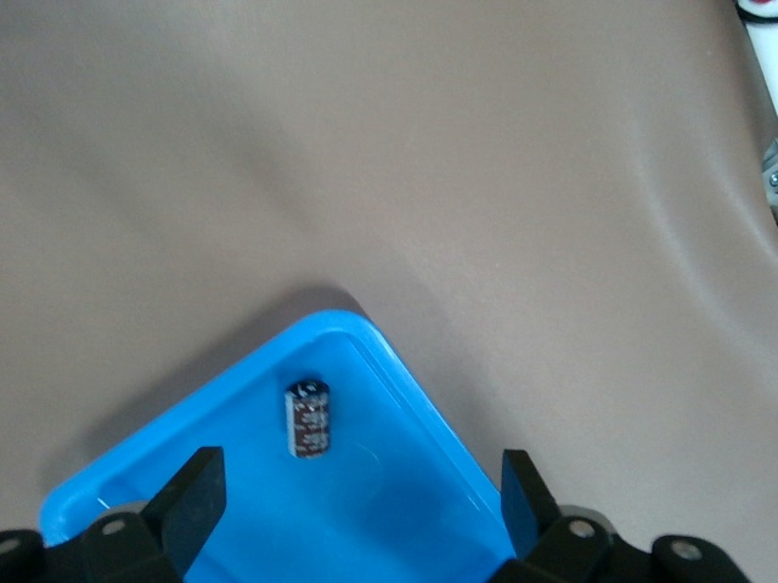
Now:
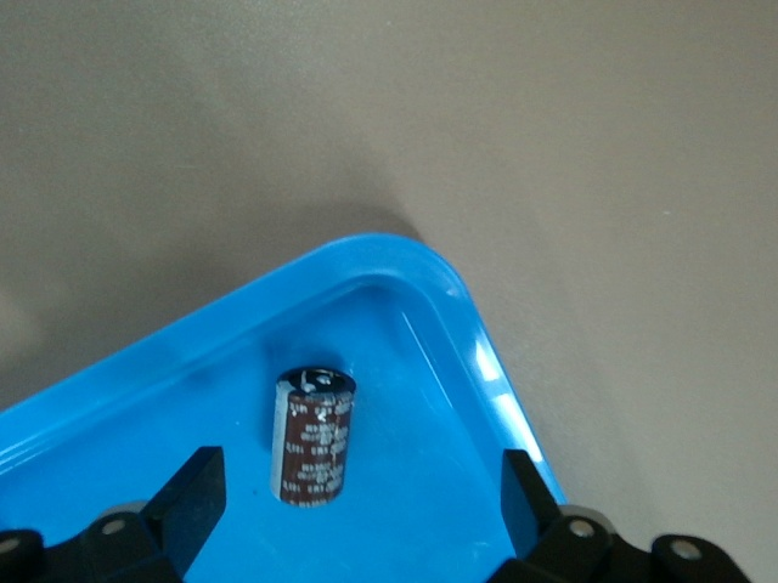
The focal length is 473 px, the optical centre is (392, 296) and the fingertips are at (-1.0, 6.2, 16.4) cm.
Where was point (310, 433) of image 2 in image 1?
[306, 418]
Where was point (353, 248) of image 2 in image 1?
[316, 319]
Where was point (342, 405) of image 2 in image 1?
[322, 400]
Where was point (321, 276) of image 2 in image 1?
[300, 336]
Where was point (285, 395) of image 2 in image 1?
[290, 399]
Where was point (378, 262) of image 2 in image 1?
[331, 324]
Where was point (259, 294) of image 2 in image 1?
[270, 352]
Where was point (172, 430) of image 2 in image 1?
[228, 427]
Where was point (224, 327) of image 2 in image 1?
[254, 371]
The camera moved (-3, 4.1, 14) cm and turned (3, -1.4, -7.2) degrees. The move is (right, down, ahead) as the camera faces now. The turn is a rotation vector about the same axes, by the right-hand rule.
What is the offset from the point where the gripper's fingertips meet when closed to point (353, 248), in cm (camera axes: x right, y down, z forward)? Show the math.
Same point in image 1: (316, 319)
Lens distortion: small
Without the rotation = (316, 319) rotated by (-3, 1.4, 7.2) degrees = (324, 335)
Shift in y = 335 - 248 = 87 px
Pixels from centre = 335 - 296 = 39 px
Depth = (focal length * move down - pixels from centre * move ahead) / shift = (473 * 4.1 - 39 * 14) / 87 = (1939.3 - 546) / 87 = 1393.3 / 87 = 16.0 cm
Right of the camera = (x - centre x) * depth / focal length = (353 - 392) * 16.0 / 473 = -1.3 cm
Down from the camera = (y - centre y) * depth / focal length = (248 - 296) * 16.0 / 473 = -1.6 cm
Offset = (right, down, depth) - fingertips = (-1.3, -1.6, 16.0) - (-1.0, 6.2, 16.4) = (-0.3, -7.8, -0.4) cm
Between the fingers? no
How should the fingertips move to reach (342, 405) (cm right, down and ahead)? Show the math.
Same point in image 1: (322, 400)
Lens distortion: small
Without the rotation = (322, 400) rotated by (-3, 1.4, 7.2) degrees = (319, 417)
Shift in x = 319 - 342 = -23 px
Pixels from centre = 319 - 392 = -73 px
Depth = (focal length * move right - pixels from centre * move ahead) / shift = (473 * (-3) - (-73) * 14) / (-23) = (-1419 - (-1022)) / (-23) = -397 / (-23) = 17.3 cm
Right of the camera = (x - centre x) * depth / focal length = (342 - 392) * 17.3 / 473 = -1.8 cm
Down from the camera = (y - centre y) * depth / focal length = (405 - 296) * 17.3 / 473 = 4.0 cm
Offset = (right, down, depth) - fingertips = (-1.8, 4.0, 17.3) - (-1.0, 6.2, 16.4) = (-0.8, -2.2, 0.9) cm
Between the fingers? no
